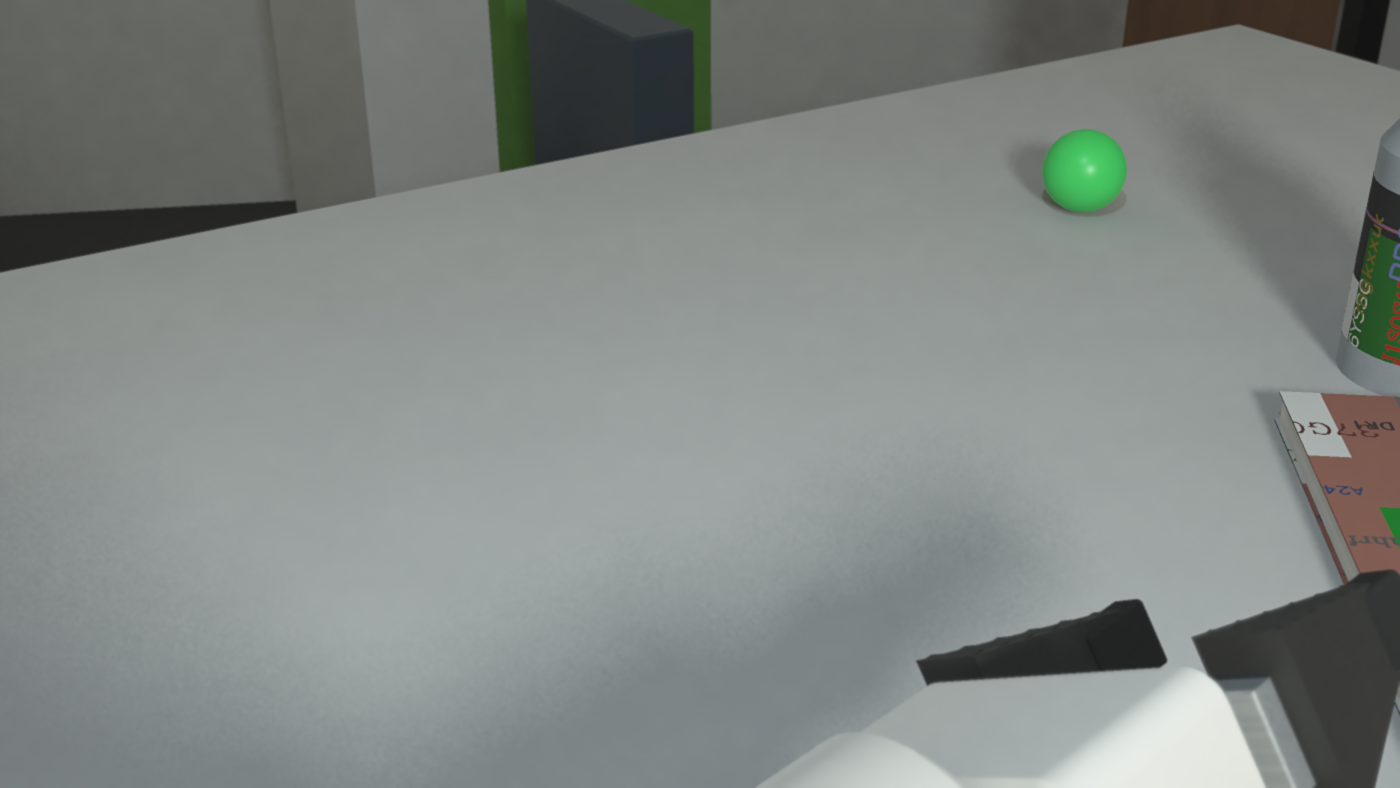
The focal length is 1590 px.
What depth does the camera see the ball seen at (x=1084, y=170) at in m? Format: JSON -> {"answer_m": 0.80}
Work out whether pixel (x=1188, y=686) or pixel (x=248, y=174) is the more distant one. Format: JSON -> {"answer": "pixel (x=248, y=174)"}
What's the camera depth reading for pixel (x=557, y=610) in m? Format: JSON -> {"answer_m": 0.52}
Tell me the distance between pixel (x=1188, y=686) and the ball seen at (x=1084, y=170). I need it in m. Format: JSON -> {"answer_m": 0.55}
